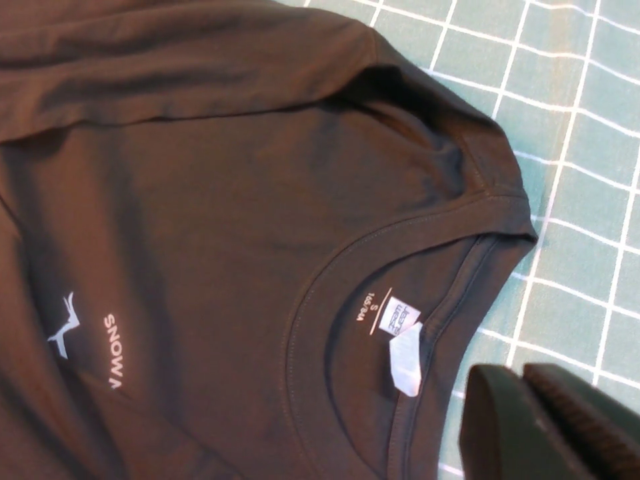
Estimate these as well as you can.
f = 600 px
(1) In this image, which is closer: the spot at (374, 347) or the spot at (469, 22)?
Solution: The spot at (374, 347)
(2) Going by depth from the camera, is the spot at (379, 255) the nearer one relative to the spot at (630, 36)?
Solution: Yes
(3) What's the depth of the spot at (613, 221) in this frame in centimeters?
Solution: 38.1 cm
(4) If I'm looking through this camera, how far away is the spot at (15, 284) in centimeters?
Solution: 35.5 cm
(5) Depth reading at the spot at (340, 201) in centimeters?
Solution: 37.9 cm
